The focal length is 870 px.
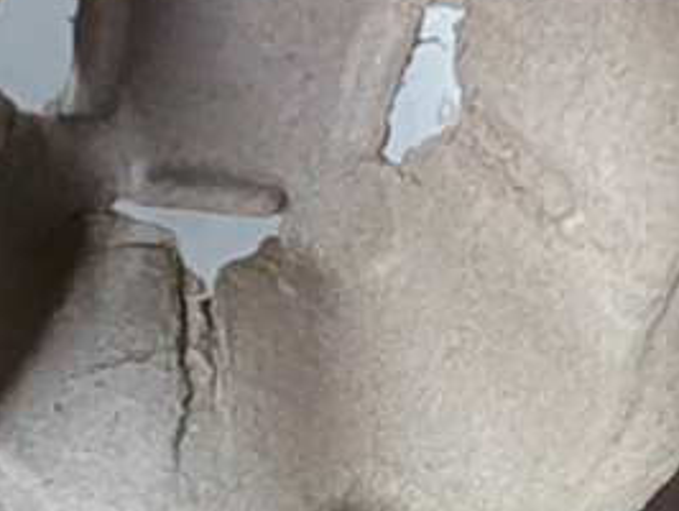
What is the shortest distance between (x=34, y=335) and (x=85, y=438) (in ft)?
0.047

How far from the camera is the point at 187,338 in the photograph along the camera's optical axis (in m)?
0.098

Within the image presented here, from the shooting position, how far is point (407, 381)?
3.99 inches

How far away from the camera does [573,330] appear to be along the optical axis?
0.092 meters

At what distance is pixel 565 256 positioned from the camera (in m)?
0.092

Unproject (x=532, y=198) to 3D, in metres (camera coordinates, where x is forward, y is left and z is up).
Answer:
(0.095, -0.021, 0.006)

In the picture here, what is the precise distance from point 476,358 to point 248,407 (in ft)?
0.086

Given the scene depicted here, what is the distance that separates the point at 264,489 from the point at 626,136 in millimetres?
52

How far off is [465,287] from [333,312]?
1.7cm

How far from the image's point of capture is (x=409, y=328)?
104 millimetres

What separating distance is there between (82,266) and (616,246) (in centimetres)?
6.1

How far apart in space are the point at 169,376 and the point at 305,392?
16mm

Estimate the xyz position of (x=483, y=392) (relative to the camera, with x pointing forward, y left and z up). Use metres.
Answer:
(0.098, -0.017, -0.016)

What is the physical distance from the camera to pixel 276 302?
0.345 feet

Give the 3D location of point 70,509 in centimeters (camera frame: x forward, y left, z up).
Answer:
(8.7, 2.7, -2.8)

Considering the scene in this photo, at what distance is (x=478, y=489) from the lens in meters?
0.097

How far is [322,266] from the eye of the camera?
0.109 m

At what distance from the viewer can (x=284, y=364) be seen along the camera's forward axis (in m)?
0.100
